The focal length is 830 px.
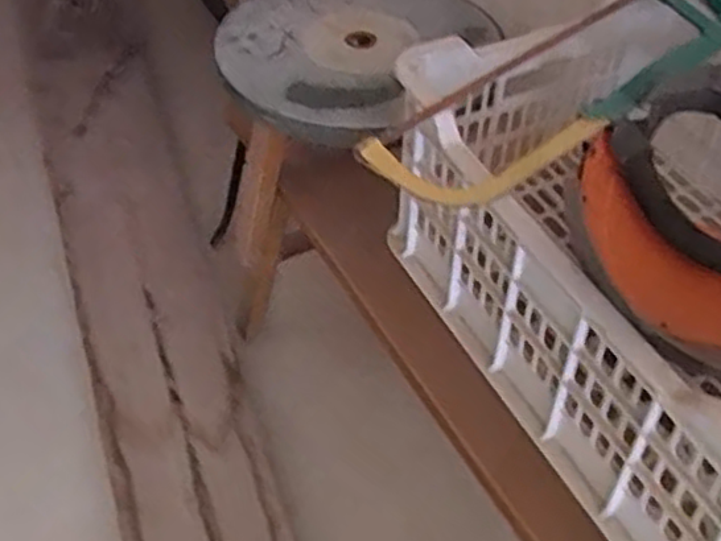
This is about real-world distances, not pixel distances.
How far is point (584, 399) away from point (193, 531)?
80.1 centimetres

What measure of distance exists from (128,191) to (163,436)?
1.981 feet

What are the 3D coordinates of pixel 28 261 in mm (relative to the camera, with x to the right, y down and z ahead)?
(-645, -20, 1679)

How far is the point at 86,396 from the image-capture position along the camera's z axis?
1.490m

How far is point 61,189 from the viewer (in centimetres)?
184.0

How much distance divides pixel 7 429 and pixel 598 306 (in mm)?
1233

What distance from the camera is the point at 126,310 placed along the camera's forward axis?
5.081 feet

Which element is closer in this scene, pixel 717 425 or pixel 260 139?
pixel 717 425

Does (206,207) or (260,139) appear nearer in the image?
(260,139)

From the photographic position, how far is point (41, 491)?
1444mm

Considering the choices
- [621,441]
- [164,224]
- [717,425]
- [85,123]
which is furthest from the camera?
[85,123]

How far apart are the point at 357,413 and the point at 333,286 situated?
222 millimetres

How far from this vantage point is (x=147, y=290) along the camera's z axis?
5.140ft

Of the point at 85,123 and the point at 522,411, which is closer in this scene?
the point at 522,411

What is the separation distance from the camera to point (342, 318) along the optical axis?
1.482 metres

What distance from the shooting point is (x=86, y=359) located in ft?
4.998

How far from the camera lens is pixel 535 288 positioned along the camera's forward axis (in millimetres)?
599

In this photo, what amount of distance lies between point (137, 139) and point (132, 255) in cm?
39.6

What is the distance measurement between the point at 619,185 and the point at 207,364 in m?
0.898

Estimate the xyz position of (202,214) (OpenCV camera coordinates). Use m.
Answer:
(-0.342, -0.125, 1.842)

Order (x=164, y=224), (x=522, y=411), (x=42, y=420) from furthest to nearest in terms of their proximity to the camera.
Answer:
(x=164, y=224)
(x=42, y=420)
(x=522, y=411)

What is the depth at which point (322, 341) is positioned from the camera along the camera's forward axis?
4.939ft

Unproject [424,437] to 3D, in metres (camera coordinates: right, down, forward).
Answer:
(0.107, 0.273, 1.399)
